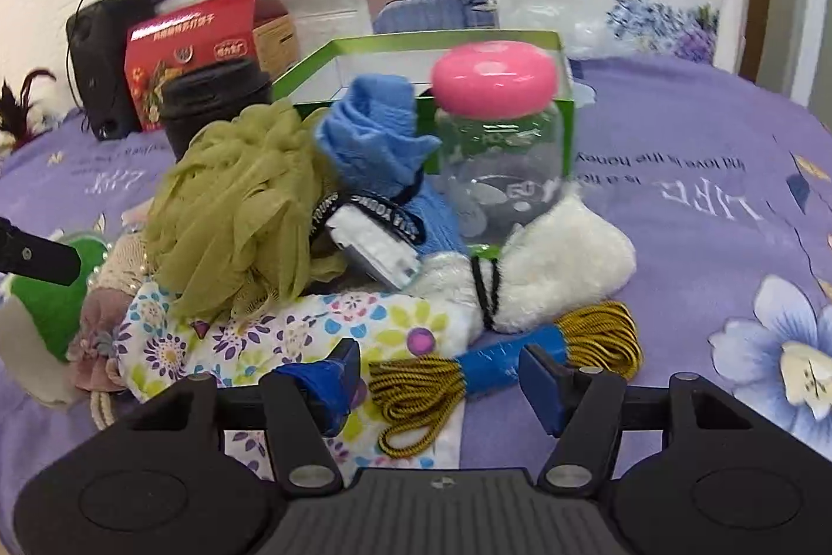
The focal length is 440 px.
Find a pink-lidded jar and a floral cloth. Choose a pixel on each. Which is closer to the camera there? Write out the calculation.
Pink-lidded jar: pixel (499, 123), depth ≈ 20.4 cm
Floral cloth: pixel (160, 347), depth ≈ 17.7 cm
Comparison: 17.7 < 20.4
Closer: floral cloth
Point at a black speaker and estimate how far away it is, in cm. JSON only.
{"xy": [98, 27], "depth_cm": 42.1}
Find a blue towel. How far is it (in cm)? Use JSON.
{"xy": [369, 138], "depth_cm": 17.7}
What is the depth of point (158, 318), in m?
0.187
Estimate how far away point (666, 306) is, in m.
0.222
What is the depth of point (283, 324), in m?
0.195
